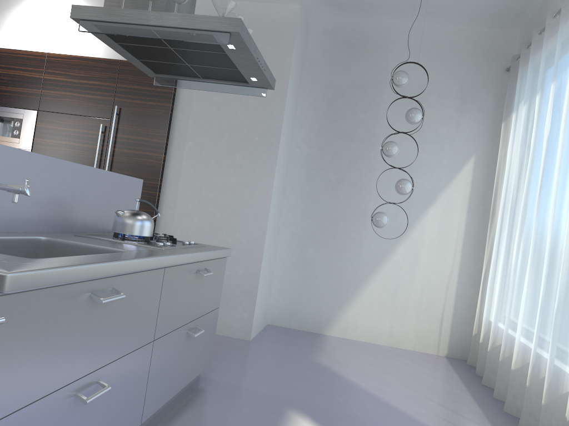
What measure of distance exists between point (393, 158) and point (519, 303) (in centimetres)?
209

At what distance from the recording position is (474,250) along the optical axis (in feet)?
16.9

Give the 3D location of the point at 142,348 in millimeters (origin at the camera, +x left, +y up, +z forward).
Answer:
(642, -612, 2230)

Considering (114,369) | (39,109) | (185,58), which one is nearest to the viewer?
(114,369)

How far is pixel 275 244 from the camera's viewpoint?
5231 millimetres

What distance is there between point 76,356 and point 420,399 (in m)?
2.72

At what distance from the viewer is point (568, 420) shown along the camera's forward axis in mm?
2612

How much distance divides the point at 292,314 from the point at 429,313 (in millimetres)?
1462

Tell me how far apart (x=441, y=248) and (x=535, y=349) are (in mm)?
2052

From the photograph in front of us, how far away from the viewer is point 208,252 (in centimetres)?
292

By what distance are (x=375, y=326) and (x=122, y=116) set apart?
3.38 meters

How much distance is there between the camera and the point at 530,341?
136 inches

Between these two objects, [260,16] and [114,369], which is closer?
[114,369]

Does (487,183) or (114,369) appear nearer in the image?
(114,369)

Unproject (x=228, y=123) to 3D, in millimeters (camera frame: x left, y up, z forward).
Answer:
(536, 861, 4728)

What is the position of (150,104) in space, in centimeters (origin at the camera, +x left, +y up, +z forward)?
(130, 106, 480)

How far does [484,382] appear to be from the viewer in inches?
166

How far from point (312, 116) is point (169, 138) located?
1.62 metres

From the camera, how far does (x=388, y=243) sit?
5292 millimetres

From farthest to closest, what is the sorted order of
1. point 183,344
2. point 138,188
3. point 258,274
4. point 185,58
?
point 258,274 → point 138,188 → point 185,58 → point 183,344

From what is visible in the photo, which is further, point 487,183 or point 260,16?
point 487,183

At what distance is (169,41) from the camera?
8.95 ft

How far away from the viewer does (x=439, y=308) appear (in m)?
5.18
